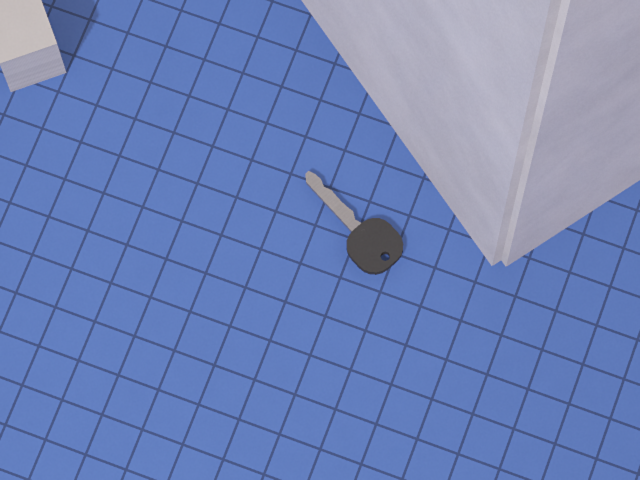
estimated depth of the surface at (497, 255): 94.1 centimetres.
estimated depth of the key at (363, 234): 95.3 centimetres.
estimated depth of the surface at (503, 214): 88.4 centimetres.
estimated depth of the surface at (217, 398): 93.7 centimetres.
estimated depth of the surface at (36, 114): 97.4 centimetres.
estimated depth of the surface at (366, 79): 96.3 centimetres.
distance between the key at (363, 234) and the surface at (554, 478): 12.9 centimetres.
